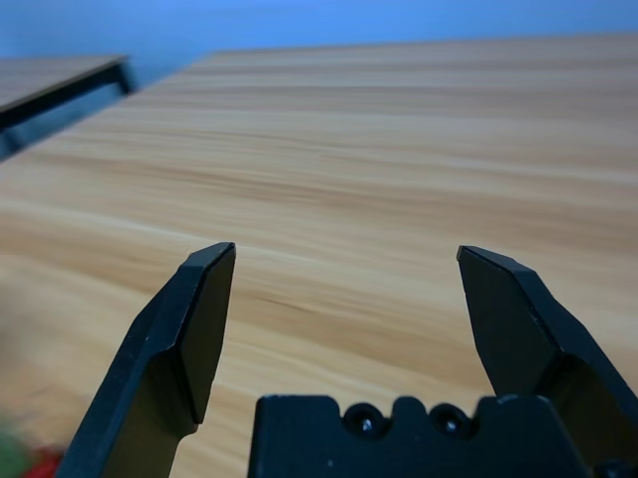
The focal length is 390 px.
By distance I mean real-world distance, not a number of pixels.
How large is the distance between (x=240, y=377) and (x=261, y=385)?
0.020 meters

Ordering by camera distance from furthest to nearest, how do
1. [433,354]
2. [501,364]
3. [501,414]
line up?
[433,354] → [501,364] → [501,414]

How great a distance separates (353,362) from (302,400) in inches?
9.22

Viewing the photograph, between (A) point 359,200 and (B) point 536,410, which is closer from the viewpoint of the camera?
(B) point 536,410

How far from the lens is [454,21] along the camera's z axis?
0.760 meters

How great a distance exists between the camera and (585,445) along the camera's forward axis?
0.075 m

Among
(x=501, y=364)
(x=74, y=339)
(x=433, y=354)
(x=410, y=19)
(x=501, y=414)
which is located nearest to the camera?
(x=501, y=414)

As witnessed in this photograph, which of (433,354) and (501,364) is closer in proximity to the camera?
(501,364)

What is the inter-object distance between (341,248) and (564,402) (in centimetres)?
30.8

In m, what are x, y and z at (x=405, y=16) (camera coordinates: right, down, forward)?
(0.187, -0.453, 0.791)

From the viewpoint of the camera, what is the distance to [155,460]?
0.076 meters

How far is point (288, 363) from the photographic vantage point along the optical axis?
298 millimetres

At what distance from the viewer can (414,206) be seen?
1.342 feet

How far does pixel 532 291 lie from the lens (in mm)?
94

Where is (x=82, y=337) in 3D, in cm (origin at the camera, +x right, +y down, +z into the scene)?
(-21.8, 9.3, 36.7)

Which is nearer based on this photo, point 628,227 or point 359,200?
point 628,227

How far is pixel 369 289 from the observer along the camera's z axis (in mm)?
339

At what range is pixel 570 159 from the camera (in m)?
0.415

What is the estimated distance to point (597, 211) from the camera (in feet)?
1.159

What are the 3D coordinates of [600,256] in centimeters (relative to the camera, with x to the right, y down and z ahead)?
(23.4, 1.4, 31.6)

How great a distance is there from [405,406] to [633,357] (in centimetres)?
27.0

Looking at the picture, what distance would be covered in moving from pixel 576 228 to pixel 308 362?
261 mm

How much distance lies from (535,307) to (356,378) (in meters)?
0.204
